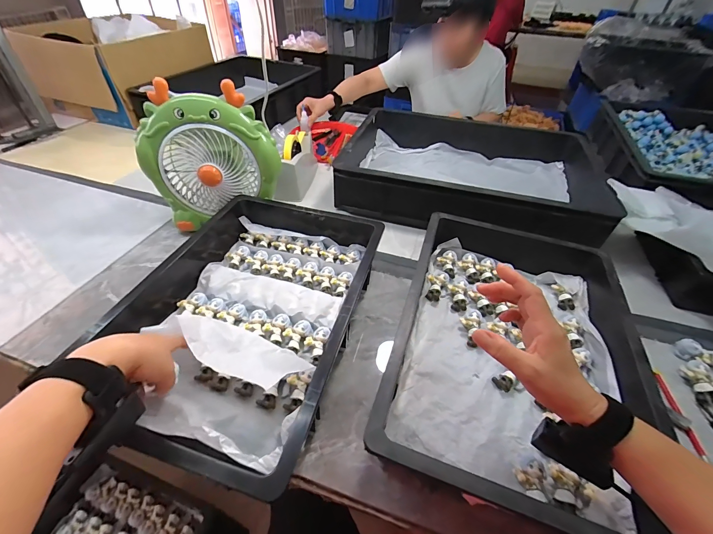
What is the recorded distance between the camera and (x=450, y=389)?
1.452 ft

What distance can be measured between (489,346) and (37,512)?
0.36m

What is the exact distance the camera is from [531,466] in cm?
35.6

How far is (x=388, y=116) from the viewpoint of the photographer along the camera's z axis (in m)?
0.89

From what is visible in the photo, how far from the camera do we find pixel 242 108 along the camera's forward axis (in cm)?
55.2

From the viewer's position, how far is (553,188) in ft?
2.50

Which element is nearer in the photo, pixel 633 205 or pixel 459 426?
pixel 459 426

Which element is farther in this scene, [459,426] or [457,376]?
[457,376]

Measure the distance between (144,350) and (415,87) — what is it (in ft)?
3.88

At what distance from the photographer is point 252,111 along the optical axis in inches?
21.92

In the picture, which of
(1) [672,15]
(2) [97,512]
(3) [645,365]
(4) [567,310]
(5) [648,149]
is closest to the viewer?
(3) [645,365]

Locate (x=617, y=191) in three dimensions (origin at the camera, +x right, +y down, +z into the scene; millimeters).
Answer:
(485, -141, 582)

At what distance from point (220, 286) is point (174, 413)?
216mm

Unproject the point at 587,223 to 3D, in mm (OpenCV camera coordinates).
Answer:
(409, -76, 557)

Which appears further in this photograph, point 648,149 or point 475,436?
point 648,149

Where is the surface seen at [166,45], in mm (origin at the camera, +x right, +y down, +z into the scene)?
(-630, -733, 1039)

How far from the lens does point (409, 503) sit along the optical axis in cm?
35.7

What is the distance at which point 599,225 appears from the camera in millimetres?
560

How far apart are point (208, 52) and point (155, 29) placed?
0.19 meters

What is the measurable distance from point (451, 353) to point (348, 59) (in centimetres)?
200.0

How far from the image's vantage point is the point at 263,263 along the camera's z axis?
0.58 m

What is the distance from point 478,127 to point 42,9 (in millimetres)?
2321

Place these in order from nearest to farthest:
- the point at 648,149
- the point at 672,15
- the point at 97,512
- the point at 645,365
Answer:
the point at 645,365 → the point at 97,512 → the point at 648,149 → the point at 672,15
